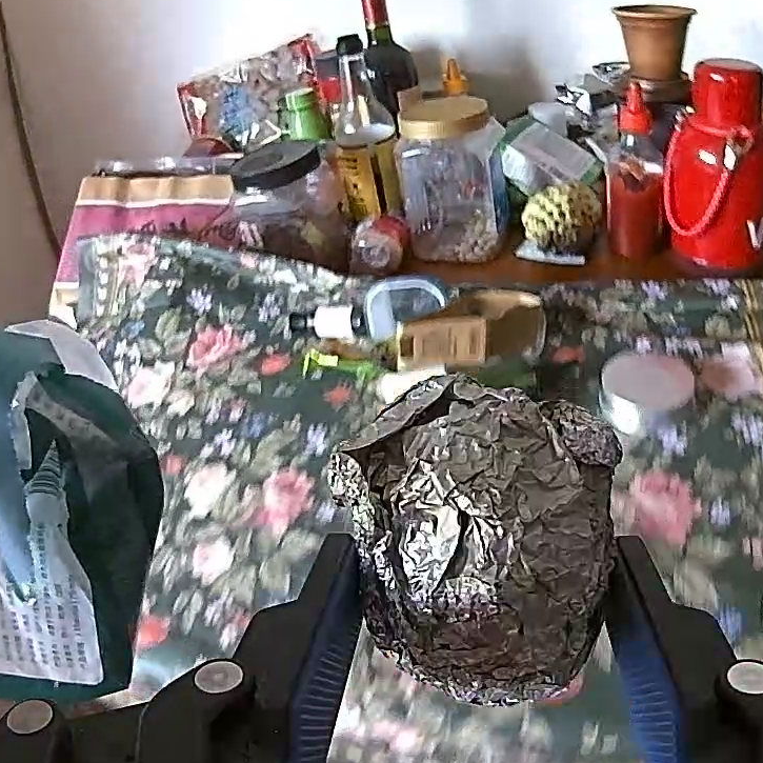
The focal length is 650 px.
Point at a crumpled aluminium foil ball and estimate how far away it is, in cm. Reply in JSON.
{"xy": [480, 541], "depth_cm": 8.6}
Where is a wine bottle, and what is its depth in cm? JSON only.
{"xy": [385, 46], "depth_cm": 64.8}
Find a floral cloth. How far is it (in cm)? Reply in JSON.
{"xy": [706, 499], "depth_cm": 39.6}
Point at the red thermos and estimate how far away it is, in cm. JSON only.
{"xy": [722, 178], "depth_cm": 49.6}
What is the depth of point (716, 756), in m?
0.064
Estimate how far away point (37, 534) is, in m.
0.134
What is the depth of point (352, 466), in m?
0.107
